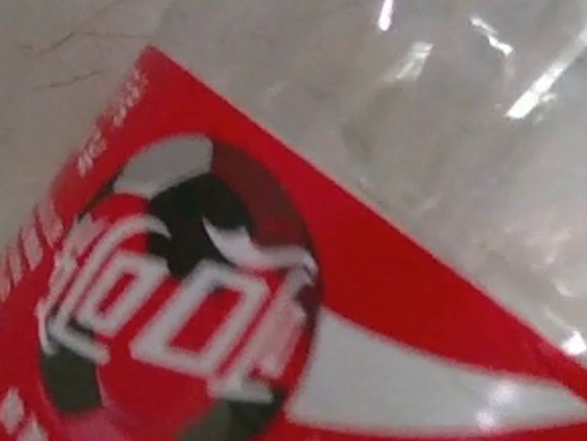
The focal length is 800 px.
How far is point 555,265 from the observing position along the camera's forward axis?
0.120 metres

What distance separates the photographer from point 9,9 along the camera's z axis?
9.4 centimetres

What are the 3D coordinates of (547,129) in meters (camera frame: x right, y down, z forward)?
(0.036, -0.013, 0.116)

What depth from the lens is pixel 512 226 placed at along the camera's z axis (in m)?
0.116

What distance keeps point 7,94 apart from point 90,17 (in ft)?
0.046

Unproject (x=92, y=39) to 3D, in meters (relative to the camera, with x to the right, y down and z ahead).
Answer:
(-0.025, -0.023, 0.098)

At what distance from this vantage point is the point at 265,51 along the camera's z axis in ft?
0.338

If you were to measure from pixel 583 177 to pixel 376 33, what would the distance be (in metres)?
0.039

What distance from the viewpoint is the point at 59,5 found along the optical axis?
3.76 inches

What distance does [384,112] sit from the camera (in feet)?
0.356

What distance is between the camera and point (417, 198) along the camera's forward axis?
0.112m

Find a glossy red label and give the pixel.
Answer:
(230, 326)

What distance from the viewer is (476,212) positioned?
11.4cm

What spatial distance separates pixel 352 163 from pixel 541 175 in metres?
0.029

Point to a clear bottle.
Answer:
(512,43)
